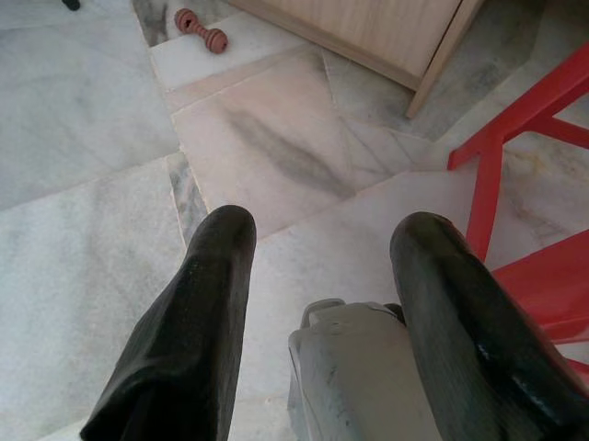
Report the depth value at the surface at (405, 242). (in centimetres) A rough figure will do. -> Approximately 9 centimetres
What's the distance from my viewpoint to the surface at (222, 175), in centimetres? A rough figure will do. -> Approximately 61 centimetres
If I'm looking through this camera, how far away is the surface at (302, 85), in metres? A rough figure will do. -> Approximately 0.68 metres
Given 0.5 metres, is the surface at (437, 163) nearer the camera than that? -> No
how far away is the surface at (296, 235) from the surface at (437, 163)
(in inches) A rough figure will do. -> Approximately 11 inches
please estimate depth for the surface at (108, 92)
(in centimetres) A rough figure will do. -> Approximately 66 centimetres
